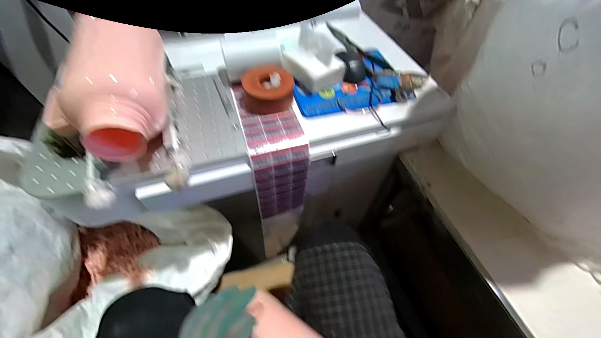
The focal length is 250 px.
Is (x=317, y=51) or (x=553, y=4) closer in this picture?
(x=553, y=4)

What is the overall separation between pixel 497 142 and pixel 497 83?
0.097 meters

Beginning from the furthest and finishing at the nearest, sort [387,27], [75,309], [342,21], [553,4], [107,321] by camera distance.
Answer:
[387,27] > [342,21] > [75,309] > [107,321] > [553,4]

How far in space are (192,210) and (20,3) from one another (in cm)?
101.3

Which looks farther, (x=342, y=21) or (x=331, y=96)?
(x=342, y=21)

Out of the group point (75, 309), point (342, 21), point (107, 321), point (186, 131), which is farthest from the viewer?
point (342, 21)

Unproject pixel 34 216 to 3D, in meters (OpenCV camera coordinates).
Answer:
(-0.651, 0.117, 0.624)

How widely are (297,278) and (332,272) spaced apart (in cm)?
6.6

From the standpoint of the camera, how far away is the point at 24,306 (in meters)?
0.500

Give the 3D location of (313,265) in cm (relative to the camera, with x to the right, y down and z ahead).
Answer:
(2.1, 15.5, 40.8)

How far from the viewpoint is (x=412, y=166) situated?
0.575m

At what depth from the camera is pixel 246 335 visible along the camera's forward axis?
0.911 feet

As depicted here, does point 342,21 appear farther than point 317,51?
Yes

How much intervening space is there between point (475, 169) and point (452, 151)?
7.4 centimetres

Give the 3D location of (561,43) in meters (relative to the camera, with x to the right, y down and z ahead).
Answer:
(0.306, -0.147, 0.298)

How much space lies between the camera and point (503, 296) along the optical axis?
1.411 feet

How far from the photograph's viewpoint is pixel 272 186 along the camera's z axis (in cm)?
50.6

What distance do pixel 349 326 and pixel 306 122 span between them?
0.345 m

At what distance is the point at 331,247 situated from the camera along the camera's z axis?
0.415 metres

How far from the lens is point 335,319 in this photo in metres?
0.374

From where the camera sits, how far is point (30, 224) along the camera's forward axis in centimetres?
60.5

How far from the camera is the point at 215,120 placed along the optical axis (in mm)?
475

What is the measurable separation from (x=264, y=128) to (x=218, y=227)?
1.100 feet
